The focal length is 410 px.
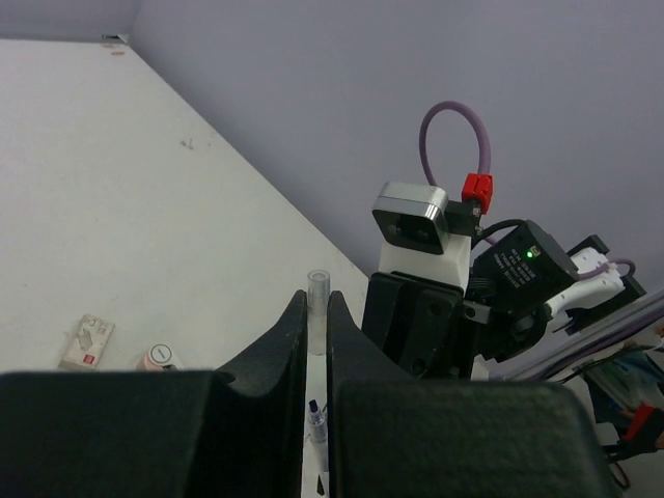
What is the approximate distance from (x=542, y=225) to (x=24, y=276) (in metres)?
0.715

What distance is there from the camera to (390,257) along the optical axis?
266 millimetres

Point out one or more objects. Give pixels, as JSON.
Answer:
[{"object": "clear pen cap", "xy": [317, 307]}]

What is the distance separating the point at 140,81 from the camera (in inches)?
28.73

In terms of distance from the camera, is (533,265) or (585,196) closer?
(533,265)

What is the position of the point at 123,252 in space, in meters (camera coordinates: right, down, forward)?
(-0.263, 0.001, 0.492)

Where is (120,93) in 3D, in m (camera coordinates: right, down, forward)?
(-0.367, -0.267, 0.675)

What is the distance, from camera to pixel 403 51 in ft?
2.127

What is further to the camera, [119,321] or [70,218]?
[70,218]

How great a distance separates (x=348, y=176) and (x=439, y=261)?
0.537m

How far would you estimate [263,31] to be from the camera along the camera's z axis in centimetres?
71.8

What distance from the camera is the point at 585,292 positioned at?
0.445 meters

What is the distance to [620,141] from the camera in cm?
58.8

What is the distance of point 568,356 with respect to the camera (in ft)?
2.364

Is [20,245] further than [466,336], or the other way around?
[20,245]

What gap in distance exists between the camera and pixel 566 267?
10.99 inches

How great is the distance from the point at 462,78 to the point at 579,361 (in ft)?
1.751

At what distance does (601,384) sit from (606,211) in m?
0.735
